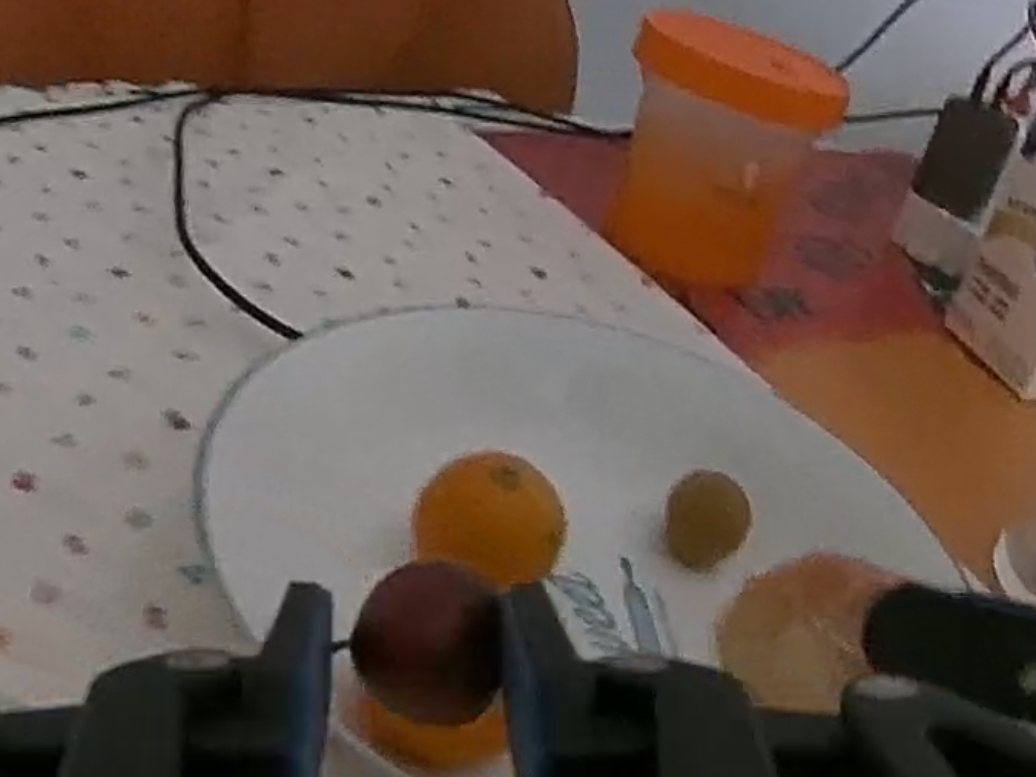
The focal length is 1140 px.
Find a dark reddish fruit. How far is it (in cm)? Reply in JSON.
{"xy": [432, 628], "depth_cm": 14.1}
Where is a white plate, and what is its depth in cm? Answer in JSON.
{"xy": [321, 449], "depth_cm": 29.0}
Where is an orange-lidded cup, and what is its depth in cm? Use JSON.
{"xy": [729, 122], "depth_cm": 46.9}
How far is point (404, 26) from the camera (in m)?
0.81
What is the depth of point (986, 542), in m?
0.38
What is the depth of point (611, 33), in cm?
117.6
